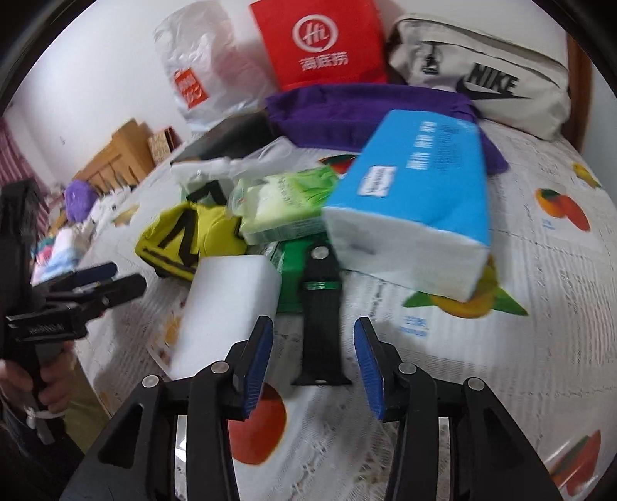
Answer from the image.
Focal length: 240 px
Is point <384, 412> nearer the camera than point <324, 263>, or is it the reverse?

point <384, 412>

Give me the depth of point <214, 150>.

around 216 millimeters

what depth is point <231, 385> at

around 71 millimeters

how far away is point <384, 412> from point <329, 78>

around 515 millimeters

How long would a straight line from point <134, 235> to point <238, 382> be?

around 325 millimeters

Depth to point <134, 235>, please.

around 275 millimeters

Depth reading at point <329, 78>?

around 368 millimeters

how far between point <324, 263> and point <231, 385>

around 99 millimeters

